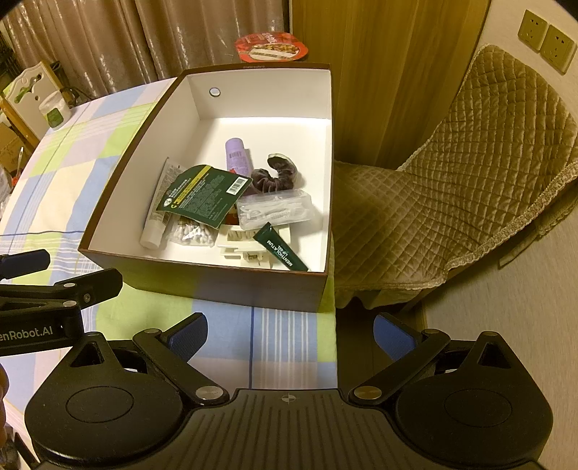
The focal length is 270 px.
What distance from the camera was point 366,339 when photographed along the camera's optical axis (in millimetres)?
962

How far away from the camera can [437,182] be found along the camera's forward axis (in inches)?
26.50

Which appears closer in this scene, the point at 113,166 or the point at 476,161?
the point at 113,166

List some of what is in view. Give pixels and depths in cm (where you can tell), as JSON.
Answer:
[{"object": "clear plastic case", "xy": [276, 212]}, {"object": "red-lidded bowl", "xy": [272, 47], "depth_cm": 42.2}, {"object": "cream hair clip", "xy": [246, 250], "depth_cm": 29.9}, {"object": "white tube", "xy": [156, 221], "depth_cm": 33.0}, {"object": "green card packet", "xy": [204, 195], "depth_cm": 32.1}, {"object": "purple bottle", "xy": [237, 156], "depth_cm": 37.4}]

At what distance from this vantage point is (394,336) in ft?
0.330

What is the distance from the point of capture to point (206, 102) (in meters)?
0.420

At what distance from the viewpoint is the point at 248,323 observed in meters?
0.296

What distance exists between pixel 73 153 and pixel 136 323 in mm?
484

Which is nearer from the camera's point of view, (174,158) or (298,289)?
(298,289)

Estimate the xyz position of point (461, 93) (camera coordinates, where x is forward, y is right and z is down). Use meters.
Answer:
(0.497, 0.440, -0.399)

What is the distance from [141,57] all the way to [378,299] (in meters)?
1.712

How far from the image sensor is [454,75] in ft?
1.793

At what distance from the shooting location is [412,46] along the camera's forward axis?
0.495 m

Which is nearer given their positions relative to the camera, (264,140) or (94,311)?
(94,311)

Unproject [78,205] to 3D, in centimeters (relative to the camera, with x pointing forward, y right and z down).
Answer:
(38.8, -39.1, -8.4)

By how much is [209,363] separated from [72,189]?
0.448 meters

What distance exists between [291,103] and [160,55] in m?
1.367

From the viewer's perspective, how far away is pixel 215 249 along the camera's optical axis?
338mm
